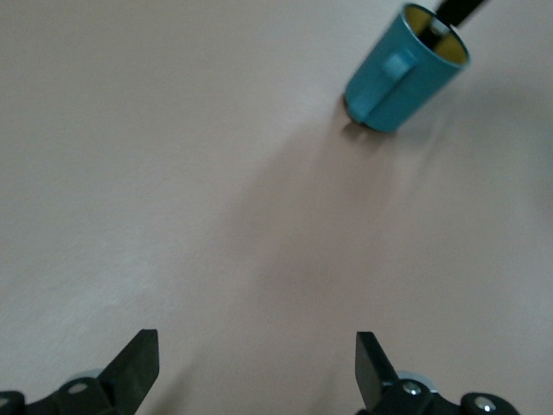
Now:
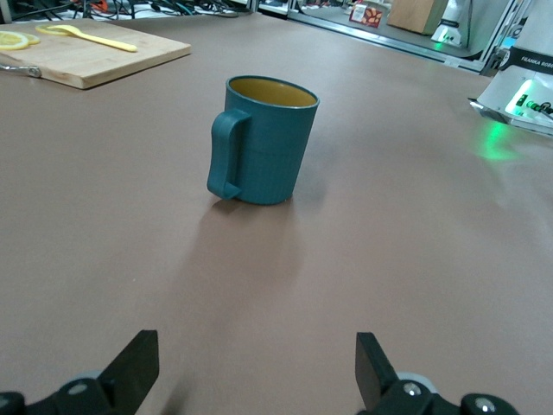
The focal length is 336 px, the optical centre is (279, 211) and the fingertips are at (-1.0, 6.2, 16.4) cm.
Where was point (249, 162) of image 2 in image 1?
[392, 98]
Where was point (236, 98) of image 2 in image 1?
[408, 36]
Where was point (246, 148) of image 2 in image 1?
[399, 87]
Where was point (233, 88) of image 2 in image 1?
[408, 22]
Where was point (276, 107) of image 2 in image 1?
[437, 59]
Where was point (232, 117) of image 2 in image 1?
[403, 59]
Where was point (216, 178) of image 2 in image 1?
[362, 106]
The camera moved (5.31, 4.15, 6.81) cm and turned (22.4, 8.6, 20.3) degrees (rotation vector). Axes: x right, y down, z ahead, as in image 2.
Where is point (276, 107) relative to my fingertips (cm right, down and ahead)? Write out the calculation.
Match in image 1: (437, 59)
Lens distortion: small
With the camera's turn undone = (437, 59) rotated by (-22.4, -8.6, -20.3) degrees = (335, 171)
Disparity in y = 171 − 107 = 64 px
Pixels from centre = 171 − 211 = -40 px
Depth = (focal length × move down − pixels from centre × move ahead) ÷ disparity = (336 × 4.15 − (-40) × 6.81) ÷ 64 = (1394.4 − (-272.4)) ÷ 64 = 1666.8 ÷ 64 = 26.0 cm
Right of the camera = (x − centre x) × depth ÷ focal length = (276 − 279) × 26.0 ÷ 336 = -0.2 cm
Down from the camera = (y − centre y) × depth ÷ focal length = (107 − 211) × 26.0 ÷ 336 = -8.0 cm
From the fingertips = (right, down, depth) − fingertips = (-0.2, -8.0, 26.0) − (-1.0, 6.2, 16.4) = (0.8, -14.2, 9.6) cm
Between the fingers? no
